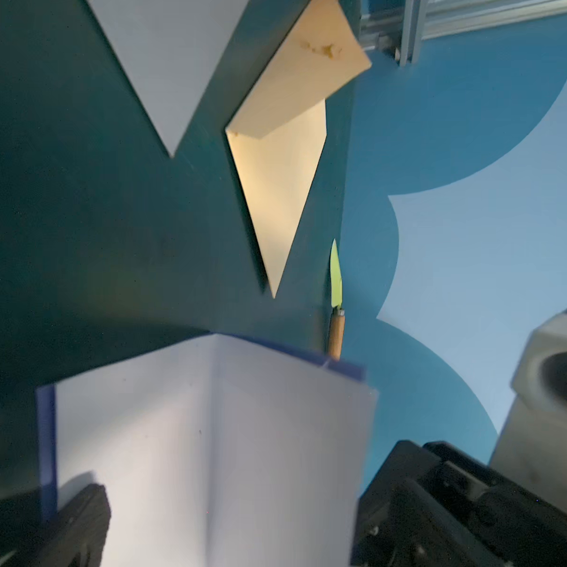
Prompt: What's the forward offset of the paper at pixel <167, 38> from the fingertips along the tool axis? Answer in a sentence.
Response: Measured along the approach axis, the fingertips are short of the paper at pixel <167, 38> by 62 mm.

Prompt: Which way should the end effector shift to line up with the paper at pixel <167, 38>, left or right? Answer in a sentence.
Response: With the gripper as reference, the paper at pixel <167, 38> sits to the left.

